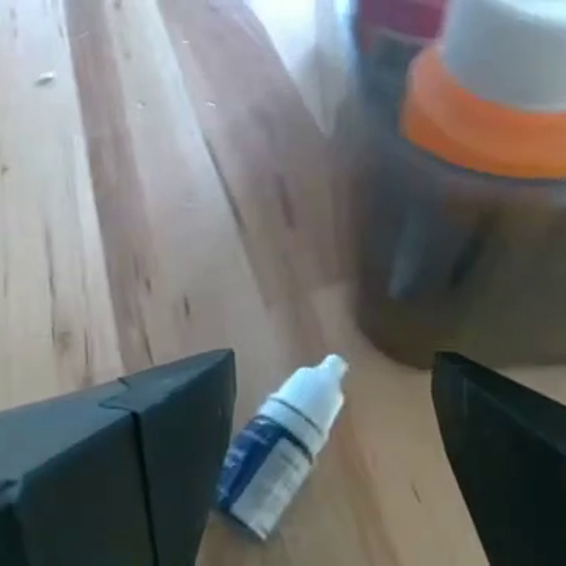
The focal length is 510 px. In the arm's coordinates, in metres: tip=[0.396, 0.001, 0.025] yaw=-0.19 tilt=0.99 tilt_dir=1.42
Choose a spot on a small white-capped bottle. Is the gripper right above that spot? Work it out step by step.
Small white-capped bottle: pixel (279, 444)
Going straight down, the gripper lands at: (338, 415)
Offset right in the image ≈ -0.015 m
Offset up in the image ≈ -0.009 m
Image right, in the arm's axes = (cos(yaw), sin(yaw)) = (cos(-0.19), sin(-0.19)) = (0.982, -0.189)
Image up, in the arm's axes = (-sin(yaw), cos(yaw)) = (0.189, 0.982)
Move = offset right · image right + offset up · image up = -0.015 · (0.982, -0.189) + (-0.009) · (0.189, 0.982) = (-0.016, -0.006) m
Goal = tip + move = (0.396, 0.001) + (-0.016, -0.006) = (0.380, -0.005) m
Distance to move = √((-0.016)² + (-0.006)²) = 0.017 m
Lined up (within 0.02 m)? 0.017 < 0.02, so yes
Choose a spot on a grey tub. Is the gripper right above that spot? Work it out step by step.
Grey tub: pixel (535, 266)
Going straight down, the gripper lands at: (338, 415)
Offset right in the image ≈ 0.038 m
Offset up in the image ≈ 0.012 m
Image right, in the arm's axes = (cos(yaw), sin(yaw)) = (cos(-0.19), sin(-0.19)) = (0.982, -0.189)
Image up, in the arm's axes = (-sin(yaw), cos(yaw)) = (0.189, 0.982)
Move = offset right · image right + offset up · image up = 0.038 · (0.982, -0.189) + 0.012 · (0.189, 0.982) = (0.040, 0.005) m
Goal = tip + move = (0.396, 0.001) + (0.040, 0.005) = (0.436, 0.006) m
Distance to move = √(0.040² + 0.005²) = 0.040 m
Lined up (within 0.02 m)? 0.040 ≥ 0.02, so no
